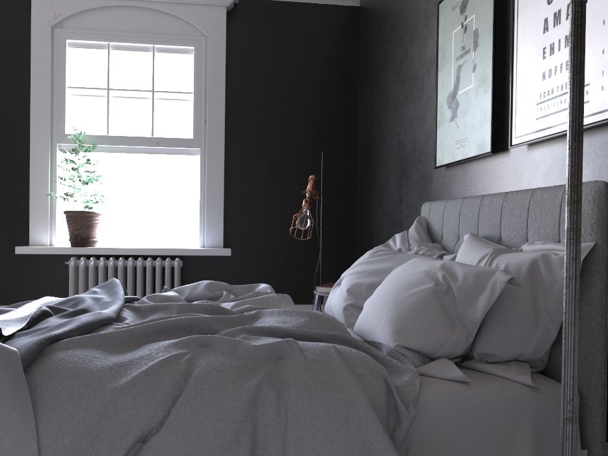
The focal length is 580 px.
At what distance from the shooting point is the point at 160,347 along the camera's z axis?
79.5 inches

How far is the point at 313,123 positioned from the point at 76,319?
416 centimetres

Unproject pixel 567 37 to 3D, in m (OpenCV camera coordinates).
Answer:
(1.08, -0.78, 2.39)

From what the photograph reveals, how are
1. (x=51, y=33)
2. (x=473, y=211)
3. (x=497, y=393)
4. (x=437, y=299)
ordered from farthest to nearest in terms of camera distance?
(x=51, y=33) > (x=473, y=211) > (x=437, y=299) > (x=497, y=393)

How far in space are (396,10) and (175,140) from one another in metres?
2.41

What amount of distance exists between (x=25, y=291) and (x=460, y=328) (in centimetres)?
476

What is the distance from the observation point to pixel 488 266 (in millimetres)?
2339

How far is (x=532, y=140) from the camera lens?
8.60 feet

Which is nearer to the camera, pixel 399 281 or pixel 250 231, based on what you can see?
pixel 399 281

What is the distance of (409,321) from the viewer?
86.9 inches

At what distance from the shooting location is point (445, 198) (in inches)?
148

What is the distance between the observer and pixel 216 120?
5743 mm

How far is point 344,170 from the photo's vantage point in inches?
239

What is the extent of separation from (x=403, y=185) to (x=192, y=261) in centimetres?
239

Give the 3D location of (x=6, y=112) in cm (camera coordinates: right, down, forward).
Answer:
(-288, -112, 557)

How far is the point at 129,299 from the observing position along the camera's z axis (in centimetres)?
312

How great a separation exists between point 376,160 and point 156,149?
217 centimetres

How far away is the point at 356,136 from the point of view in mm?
6099

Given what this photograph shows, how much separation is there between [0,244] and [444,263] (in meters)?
4.80

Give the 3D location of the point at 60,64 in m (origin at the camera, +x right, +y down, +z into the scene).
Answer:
(-2.34, -1.57, 5.55)

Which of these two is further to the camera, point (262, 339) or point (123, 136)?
point (123, 136)

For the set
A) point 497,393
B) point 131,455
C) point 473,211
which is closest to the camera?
point 131,455

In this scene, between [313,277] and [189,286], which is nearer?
[189,286]
